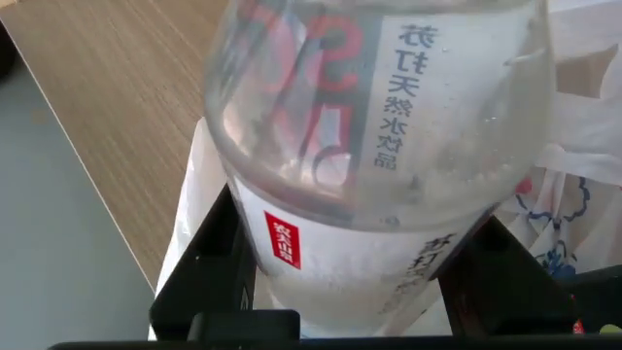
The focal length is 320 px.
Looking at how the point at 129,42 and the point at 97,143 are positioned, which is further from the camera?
the point at 129,42

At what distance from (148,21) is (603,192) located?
16.42 inches

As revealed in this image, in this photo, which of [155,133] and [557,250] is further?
[155,133]

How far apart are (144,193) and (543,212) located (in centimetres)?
28.1

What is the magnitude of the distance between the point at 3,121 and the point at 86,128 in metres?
1.330

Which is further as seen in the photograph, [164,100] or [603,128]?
[164,100]

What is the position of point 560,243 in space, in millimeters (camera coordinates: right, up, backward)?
(163, -44, -201)

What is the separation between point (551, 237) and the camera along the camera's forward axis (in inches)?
8.02

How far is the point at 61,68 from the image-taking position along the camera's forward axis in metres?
0.293

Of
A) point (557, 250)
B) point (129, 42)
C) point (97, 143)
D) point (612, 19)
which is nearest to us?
point (612, 19)

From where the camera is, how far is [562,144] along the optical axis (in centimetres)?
20.2

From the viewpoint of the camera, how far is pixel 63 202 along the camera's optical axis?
3.293 ft

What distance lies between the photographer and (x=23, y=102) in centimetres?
120.9

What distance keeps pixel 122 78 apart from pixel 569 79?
34.5 cm

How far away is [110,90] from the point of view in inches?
10.96

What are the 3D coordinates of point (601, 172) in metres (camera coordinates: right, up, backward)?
(0.183, 0.002, -0.194)

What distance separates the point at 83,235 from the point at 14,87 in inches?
31.20

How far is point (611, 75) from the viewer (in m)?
0.174

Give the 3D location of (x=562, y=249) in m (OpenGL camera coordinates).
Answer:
(0.163, -0.047, -0.199)

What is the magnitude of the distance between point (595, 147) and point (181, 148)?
11.17 inches

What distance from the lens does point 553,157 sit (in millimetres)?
207

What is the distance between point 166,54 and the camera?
0.300 meters

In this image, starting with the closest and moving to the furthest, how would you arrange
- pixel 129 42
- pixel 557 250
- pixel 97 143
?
1. pixel 557 250
2. pixel 97 143
3. pixel 129 42
